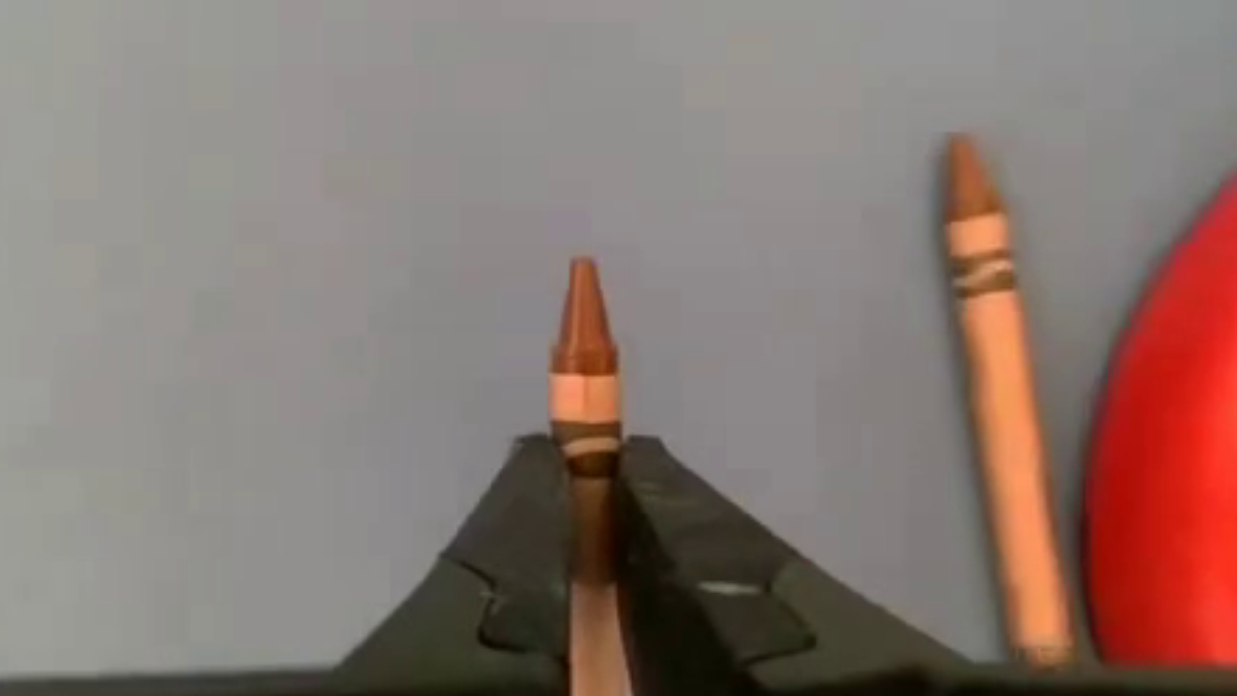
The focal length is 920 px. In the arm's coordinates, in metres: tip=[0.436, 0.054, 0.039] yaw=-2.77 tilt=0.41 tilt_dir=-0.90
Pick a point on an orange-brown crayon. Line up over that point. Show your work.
Orange-brown crayon: at (1002, 399)
Going straight down, the gripper lands at: (598, 469)
Error right in the picture ≈ 0.060 m
Error up in the picture ≈ 0.012 m
Picture right, in the arm's axes = (cos(yaw), sin(yaw)) = (cos(-2.77), sin(-2.77)) = (-0.932, -0.363)
Picture up, in the arm's axes = (-sin(yaw), cos(yaw)) = (0.363, -0.932)
Move = error right × picture right + error up × picture up = 0.060 × (-0.932, -0.363) + 0.012 × (0.363, -0.932) = (-0.052, -0.033) m
Goal = tip + move = (0.436, 0.054) + (-0.052, -0.033) = (0.384, 0.021) m
Distance to move = √((-0.052)² + (-0.033)²) = 0.062 m
Already lined up (within 0.02 m)? 0.062 ≥ 0.02, so no
